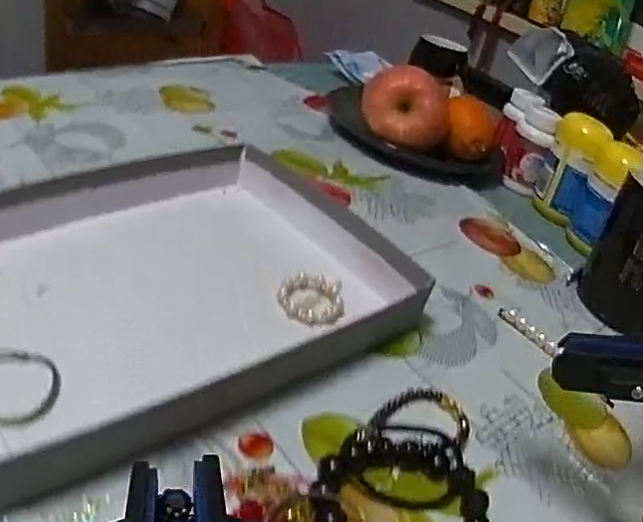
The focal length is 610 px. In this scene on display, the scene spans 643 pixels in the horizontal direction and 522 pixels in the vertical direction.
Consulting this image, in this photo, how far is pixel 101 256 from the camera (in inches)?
14.34

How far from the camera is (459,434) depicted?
12.55 inches

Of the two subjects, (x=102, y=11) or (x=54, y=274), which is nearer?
(x=54, y=274)

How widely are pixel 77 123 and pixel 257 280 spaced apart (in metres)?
0.272

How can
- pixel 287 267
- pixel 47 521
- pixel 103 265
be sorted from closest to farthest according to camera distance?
pixel 47 521, pixel 103 265, pixel 287 267

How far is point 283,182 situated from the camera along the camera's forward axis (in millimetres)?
451

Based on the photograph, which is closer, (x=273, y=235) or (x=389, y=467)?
(x=389, y=467)

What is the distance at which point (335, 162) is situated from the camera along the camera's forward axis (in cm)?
58.5

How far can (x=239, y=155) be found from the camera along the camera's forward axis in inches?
18.37

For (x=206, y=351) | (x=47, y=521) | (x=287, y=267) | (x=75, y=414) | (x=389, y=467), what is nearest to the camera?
(x=47, y=521)

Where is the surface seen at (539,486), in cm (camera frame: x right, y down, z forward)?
(12.4, 11.6, 30.4)

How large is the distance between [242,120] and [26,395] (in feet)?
1.369

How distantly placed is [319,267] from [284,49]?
1010 millimetres

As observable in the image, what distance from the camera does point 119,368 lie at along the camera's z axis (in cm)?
29.1

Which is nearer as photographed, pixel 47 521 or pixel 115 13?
pixel 47 521

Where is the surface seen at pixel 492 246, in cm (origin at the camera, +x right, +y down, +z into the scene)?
(15.0, -1.5, 52.4)

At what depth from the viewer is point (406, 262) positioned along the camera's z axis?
0.386m

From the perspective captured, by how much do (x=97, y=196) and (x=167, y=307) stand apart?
0.348ft

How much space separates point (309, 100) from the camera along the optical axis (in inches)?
28.04

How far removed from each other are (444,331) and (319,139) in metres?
0.291

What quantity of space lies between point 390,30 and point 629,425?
3.611ft

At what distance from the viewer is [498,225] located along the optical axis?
56.3 centimetres

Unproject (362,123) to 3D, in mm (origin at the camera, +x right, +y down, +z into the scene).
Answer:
(45, -139, 616)
